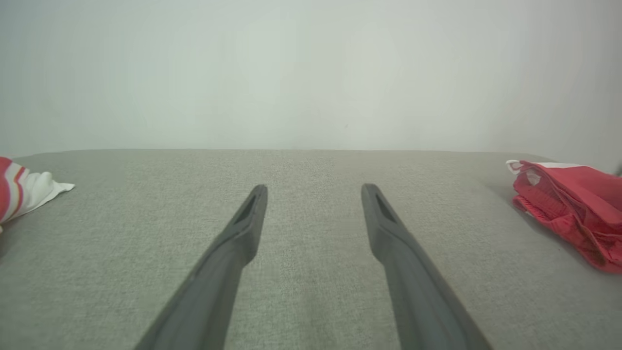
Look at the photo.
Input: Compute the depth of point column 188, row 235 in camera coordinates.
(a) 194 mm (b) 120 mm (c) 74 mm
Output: a
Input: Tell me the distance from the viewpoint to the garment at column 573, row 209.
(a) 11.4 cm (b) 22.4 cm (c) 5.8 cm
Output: b
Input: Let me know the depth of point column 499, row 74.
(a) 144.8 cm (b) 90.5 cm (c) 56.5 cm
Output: c
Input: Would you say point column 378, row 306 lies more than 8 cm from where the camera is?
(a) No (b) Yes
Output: b
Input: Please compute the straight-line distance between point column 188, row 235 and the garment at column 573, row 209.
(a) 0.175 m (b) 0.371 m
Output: b
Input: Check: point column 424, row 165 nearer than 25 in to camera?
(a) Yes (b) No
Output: a
